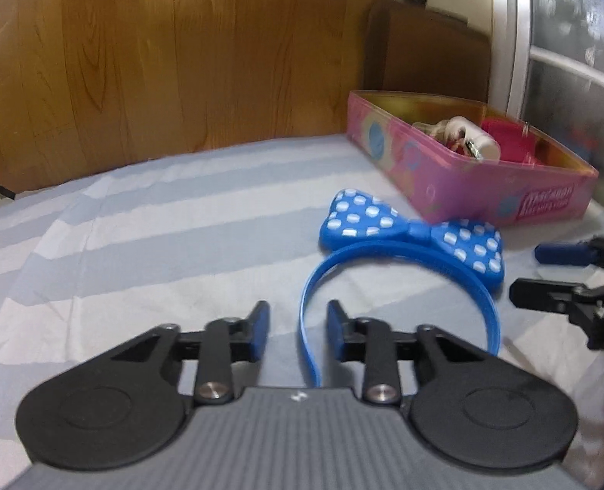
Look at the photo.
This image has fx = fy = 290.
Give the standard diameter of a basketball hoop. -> A standard basketball hoop is 18 inches (about 46 cm) in diameter.
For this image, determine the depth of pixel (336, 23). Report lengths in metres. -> 0.355 m.
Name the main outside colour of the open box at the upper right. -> The box is mainly pink on the outside.
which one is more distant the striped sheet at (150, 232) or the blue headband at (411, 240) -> The striped sheet.
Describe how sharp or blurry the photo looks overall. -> The photo looks rather soft and slightly blurry, with little fine detail.
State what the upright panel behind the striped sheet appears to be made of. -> Wood or wood-look laminate
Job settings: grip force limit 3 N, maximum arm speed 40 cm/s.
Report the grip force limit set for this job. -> 3 N
